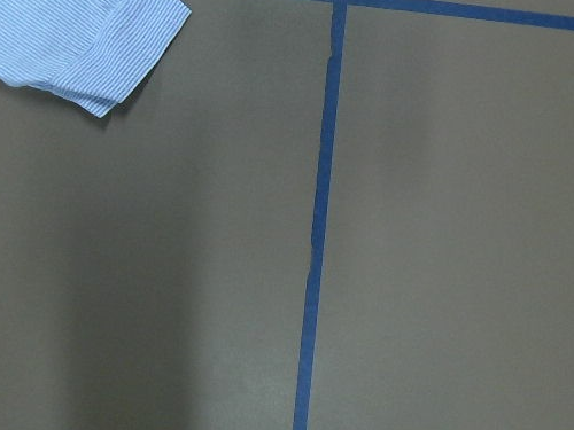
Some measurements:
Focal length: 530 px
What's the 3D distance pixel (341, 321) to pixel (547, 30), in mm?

264 mm

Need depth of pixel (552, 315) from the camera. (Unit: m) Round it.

It's roughly 0.39 m from the lens.

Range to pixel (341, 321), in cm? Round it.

Approximately 38 cm.

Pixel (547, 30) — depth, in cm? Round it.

Depth: 39 cm.

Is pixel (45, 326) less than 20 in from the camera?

yes

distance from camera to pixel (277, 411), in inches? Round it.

15 in.

